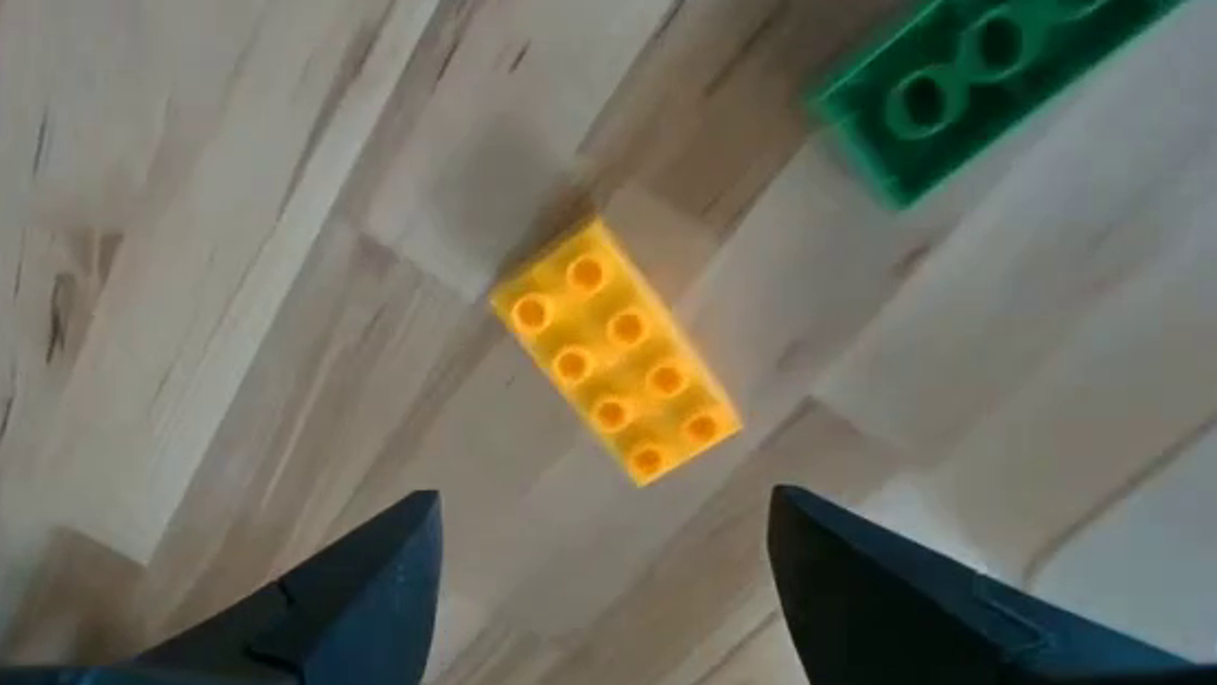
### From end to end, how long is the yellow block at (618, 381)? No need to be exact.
roughly 6 cm

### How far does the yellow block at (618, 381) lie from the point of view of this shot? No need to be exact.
roughly 18 cm

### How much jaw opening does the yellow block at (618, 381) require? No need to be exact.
roughly 3 cm

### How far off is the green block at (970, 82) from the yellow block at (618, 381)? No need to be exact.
roughly 10 cm

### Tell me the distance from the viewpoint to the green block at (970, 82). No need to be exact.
roughly 15 cm

